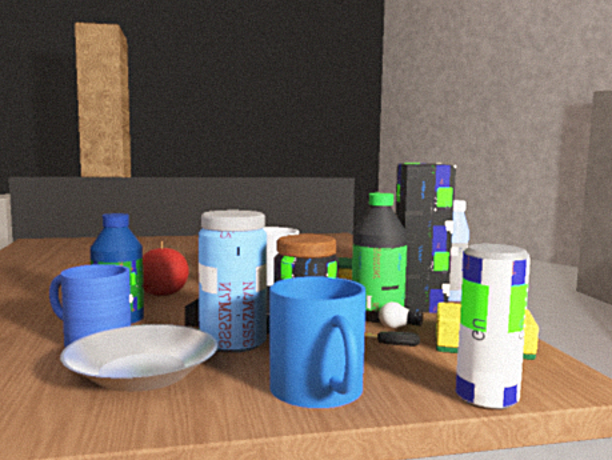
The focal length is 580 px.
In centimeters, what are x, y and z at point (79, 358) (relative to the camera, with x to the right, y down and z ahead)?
(-21.2, 12.0, 54.3)

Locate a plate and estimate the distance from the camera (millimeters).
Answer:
(139, 356), 582 millimeters

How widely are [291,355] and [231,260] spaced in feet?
0.464

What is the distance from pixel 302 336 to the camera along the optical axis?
0.476m

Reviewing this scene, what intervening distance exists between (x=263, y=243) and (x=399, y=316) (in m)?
0.193

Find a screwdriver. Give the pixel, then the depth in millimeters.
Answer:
(396, 338), 631 millimeters

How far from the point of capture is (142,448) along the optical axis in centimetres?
41.6

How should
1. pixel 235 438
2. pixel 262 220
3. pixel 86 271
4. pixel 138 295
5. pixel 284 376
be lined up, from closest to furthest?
pixel 235 438 → pixel 284 376 → pixel 262 220 → pixel 86 271 → pixel 138 295

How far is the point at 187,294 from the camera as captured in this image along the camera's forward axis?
2.744 feet

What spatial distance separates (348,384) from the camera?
450mm

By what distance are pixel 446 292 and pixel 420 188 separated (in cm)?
14.2

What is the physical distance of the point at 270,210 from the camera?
1.378 metres

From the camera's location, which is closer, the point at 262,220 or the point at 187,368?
the point at 187,368

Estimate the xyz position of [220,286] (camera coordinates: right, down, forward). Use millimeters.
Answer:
(-87, 57, 590)

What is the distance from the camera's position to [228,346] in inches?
23.58

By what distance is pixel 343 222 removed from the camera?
1.420m

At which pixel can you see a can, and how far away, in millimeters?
(491, 326), 470 millimeters

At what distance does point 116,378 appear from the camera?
18.82 inches

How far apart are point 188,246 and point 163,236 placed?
13.9cm

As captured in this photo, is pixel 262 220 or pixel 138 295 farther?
pixel 138 295
